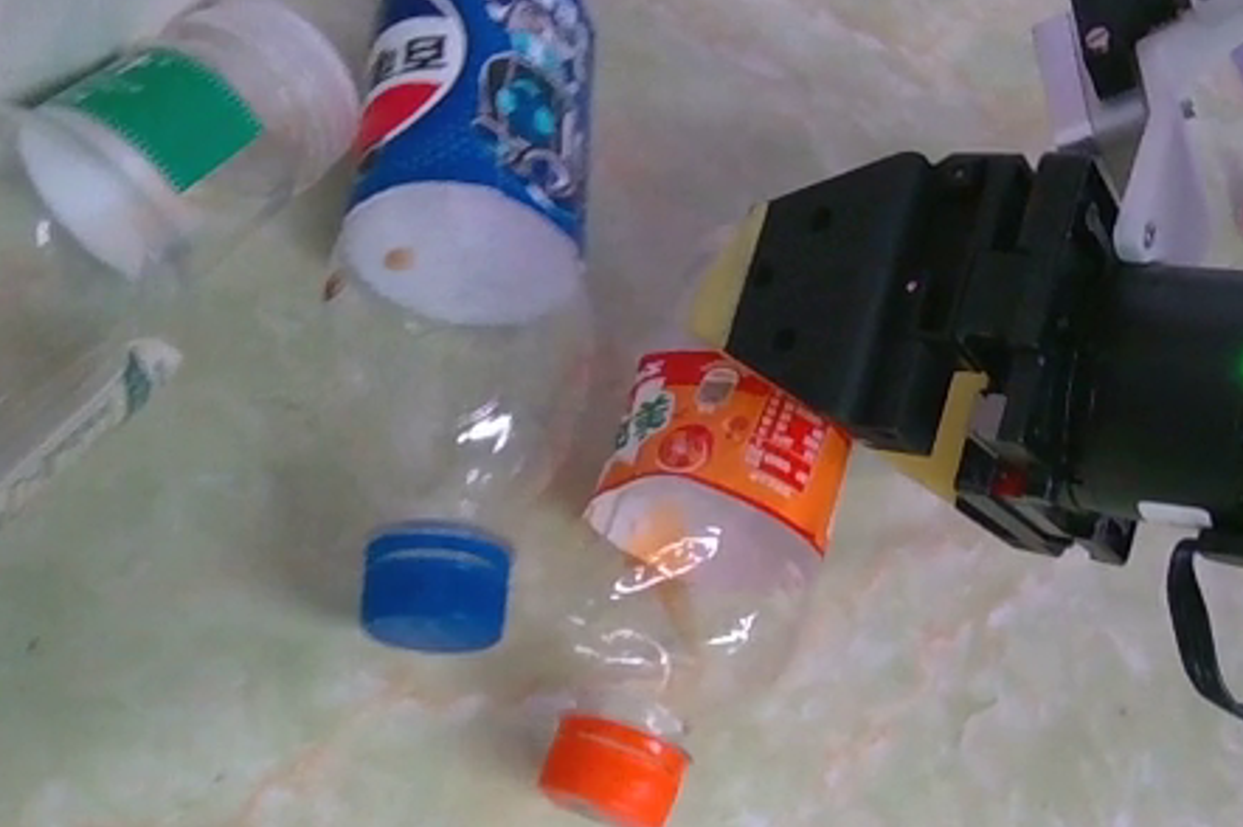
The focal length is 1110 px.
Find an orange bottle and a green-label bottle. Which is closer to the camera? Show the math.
Orange bottle: pixel (698, 499), depth ≈ 24.9 cm
Green-label bottle: pixel (164, 119), depth ≈ 21.5 cm
Compare the depths: 21.5 < 24.9
Closer to the camera: green-label bottle
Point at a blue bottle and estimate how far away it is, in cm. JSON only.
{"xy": [473, 133], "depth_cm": 24.7}
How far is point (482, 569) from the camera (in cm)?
23.2
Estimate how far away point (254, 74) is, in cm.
23.3
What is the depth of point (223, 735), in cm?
23.1
